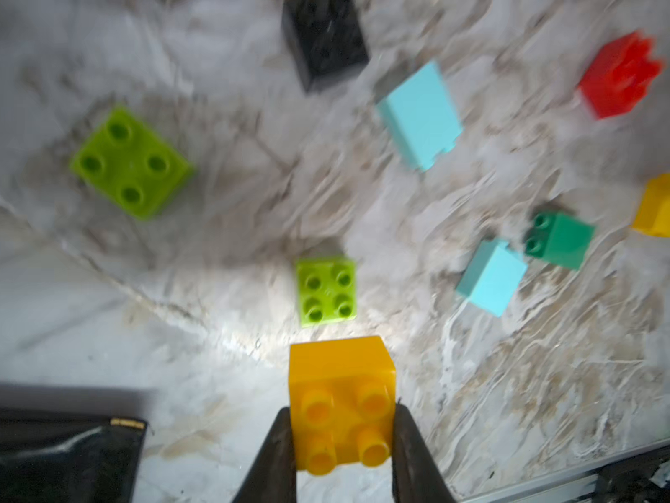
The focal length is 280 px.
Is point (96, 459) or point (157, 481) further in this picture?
point (157, 481)

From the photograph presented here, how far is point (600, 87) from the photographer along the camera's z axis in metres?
0.180

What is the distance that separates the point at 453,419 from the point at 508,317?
0.282 feet

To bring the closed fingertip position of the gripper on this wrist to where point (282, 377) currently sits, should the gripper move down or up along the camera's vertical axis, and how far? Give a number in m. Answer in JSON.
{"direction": "down", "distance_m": 0.020}

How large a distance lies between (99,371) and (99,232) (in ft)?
0.223

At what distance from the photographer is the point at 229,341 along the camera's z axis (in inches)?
6.39

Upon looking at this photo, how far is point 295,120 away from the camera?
0.494 ft

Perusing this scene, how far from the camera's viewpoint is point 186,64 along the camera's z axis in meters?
0.136

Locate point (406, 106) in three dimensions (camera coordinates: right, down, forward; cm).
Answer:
(3.8, -7.0, 14.8)

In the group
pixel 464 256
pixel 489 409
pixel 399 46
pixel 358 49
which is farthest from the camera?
pixel 489 409

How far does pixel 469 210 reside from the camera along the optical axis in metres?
0.186

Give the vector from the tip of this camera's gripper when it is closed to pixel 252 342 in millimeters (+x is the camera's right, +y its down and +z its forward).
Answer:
(-52, -4, 72)

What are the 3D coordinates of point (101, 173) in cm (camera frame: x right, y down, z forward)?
(-9.1, -2.9, 11.5)

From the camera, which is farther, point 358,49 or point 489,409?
point 489,409

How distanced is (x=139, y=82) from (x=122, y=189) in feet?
0.164

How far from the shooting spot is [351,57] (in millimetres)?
133

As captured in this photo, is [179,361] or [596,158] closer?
[179,361]

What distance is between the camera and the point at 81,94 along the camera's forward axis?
0.422ft

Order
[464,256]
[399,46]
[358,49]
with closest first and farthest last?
[358,49], [399,46], [464,256]

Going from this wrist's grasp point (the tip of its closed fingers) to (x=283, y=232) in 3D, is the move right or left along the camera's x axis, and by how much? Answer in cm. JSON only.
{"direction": "left", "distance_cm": 3.2}

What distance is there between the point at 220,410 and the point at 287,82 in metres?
0.176

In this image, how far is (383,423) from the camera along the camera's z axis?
0.276 ft

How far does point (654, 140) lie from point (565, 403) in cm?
21.8

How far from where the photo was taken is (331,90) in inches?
6.00

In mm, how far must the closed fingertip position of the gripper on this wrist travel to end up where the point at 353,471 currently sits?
144

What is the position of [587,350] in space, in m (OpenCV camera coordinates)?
(0.225, 0.083, 0.240)

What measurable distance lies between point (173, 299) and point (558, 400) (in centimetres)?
31.8
